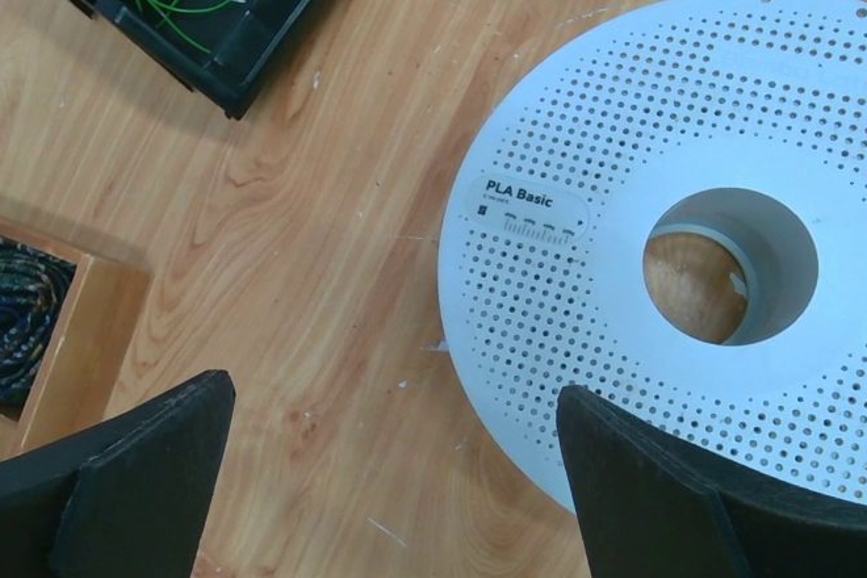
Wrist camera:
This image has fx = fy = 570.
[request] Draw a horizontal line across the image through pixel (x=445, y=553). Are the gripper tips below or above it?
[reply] Above
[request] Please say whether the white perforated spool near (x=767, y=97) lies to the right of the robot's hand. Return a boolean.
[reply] True
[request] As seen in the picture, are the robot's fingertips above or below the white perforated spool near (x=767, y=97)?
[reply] Below
